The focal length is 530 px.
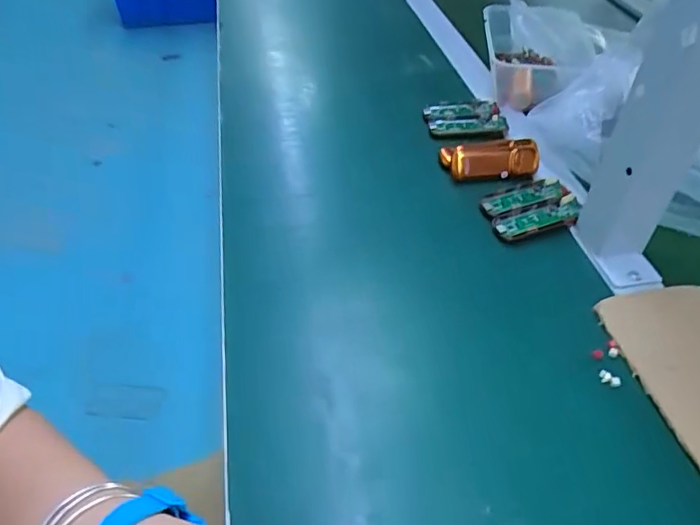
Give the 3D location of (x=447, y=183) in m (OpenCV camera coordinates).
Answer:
(0.093, -0.075, 0.502)

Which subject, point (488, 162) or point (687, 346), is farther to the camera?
point (488, 162)

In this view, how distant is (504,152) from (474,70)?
801 mm

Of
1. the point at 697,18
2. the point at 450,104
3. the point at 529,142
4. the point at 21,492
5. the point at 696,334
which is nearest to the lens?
the point at 21,492

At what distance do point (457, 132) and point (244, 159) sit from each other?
29.7cm

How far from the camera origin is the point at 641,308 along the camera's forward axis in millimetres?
390

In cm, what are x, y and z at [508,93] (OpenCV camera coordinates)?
(17.6, -18.7, 58.3)

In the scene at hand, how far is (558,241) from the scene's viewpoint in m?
0.434

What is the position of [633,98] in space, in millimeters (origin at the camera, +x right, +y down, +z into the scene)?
(192, -111, 354)

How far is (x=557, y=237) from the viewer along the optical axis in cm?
43.9

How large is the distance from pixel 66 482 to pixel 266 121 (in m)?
0.459

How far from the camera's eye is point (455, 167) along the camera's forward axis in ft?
1.646

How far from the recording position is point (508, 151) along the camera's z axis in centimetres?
49.4

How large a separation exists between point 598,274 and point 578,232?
57 millimetres

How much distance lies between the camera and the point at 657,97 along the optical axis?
0.344 m

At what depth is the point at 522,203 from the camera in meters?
0.464

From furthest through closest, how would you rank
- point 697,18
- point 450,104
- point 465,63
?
point 465,63
point 450,104
point 697,18

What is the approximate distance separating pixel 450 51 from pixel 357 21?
253 millimetres

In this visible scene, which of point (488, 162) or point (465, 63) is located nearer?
point (488, 162)

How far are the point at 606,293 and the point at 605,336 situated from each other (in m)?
0.039

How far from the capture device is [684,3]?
31.1 centimetres

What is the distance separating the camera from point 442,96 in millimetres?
580

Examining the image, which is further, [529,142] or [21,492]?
[529,142]
